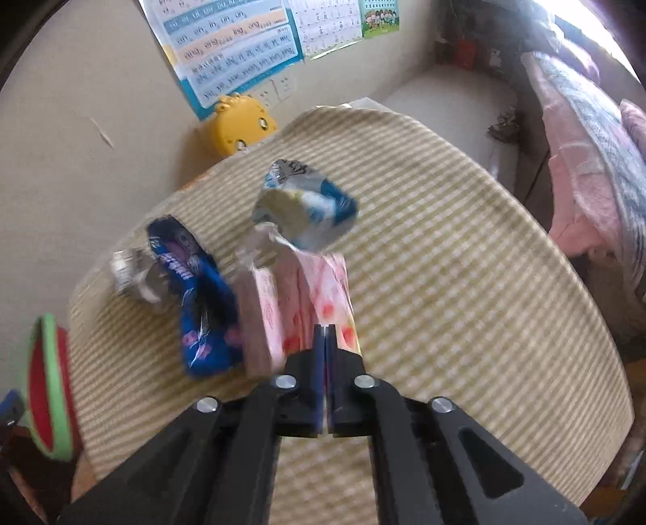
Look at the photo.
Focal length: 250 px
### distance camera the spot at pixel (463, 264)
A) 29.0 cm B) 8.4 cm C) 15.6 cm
C

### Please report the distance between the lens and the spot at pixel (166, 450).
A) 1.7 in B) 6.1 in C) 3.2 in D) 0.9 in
A

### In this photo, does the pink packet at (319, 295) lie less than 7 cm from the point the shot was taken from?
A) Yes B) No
B

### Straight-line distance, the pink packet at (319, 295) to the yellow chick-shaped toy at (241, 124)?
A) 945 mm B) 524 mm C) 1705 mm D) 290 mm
B

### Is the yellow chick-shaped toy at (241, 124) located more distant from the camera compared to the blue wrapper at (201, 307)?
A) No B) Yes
B

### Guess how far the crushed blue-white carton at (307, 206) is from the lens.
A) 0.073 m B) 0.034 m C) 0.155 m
C

